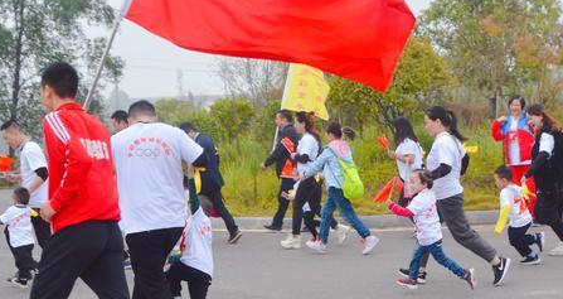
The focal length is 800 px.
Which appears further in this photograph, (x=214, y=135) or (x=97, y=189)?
(x=214, y=135)

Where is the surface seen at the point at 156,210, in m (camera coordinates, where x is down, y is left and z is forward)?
(0.41, 0.84, 5.44)

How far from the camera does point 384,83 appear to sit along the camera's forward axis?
6.74 m

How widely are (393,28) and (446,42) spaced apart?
1262 inches

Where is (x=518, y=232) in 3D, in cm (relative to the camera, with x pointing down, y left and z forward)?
(92, -261, 880)

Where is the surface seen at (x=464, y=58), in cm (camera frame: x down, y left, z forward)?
(-341, -687, 2987)

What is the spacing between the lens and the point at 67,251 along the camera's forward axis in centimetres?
460

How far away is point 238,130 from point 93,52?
11.5 m

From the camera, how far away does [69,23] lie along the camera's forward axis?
3035cm

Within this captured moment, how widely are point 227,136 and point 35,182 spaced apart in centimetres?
1503

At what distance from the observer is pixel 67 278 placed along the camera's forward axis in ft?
15.1

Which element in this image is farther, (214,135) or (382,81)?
(214,135)

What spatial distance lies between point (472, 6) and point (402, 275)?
129 feet

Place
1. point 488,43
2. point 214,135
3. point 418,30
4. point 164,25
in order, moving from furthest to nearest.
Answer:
point 418,30 → point 488,43 → point 214,135 → point 164,25

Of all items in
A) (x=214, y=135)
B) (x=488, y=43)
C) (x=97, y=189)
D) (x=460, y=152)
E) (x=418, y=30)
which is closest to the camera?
(x=97, y=189)

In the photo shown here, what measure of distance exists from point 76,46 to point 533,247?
24.3m

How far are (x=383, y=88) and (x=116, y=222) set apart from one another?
269cm

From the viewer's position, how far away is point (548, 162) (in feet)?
31.5

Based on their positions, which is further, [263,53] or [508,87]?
[508,87]

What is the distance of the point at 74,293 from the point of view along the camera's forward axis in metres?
8.06

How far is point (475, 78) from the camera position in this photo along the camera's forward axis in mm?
26844

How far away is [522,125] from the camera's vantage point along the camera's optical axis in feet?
36.0

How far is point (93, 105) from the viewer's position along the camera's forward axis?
31021 mm
